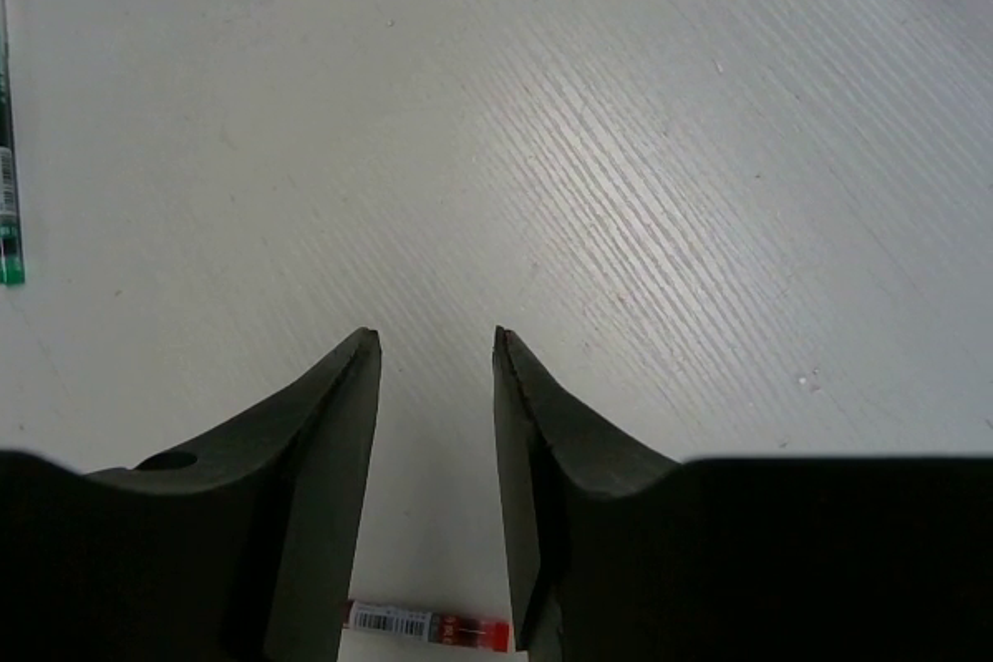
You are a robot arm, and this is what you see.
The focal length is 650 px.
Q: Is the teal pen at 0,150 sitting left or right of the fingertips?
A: My answer: left.
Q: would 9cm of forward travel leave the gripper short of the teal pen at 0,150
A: Yes
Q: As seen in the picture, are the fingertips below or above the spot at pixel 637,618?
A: The fingertips appear above the spot at pixel 637,618 in the picture.
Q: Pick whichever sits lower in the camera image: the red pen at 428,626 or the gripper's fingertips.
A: In the camera image, the red pen at 428,626 appears lower than the gripper's fingertips.
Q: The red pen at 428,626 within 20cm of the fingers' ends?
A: Yes
